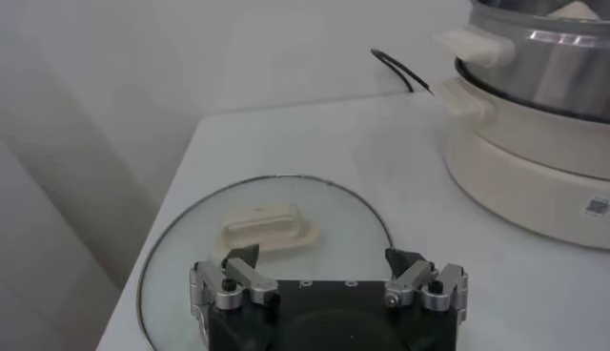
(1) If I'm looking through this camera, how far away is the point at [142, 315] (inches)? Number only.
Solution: 12.0
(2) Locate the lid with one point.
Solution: [266, 238]
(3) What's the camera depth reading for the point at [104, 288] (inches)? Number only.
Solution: 28.0
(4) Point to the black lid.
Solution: black lid not visible
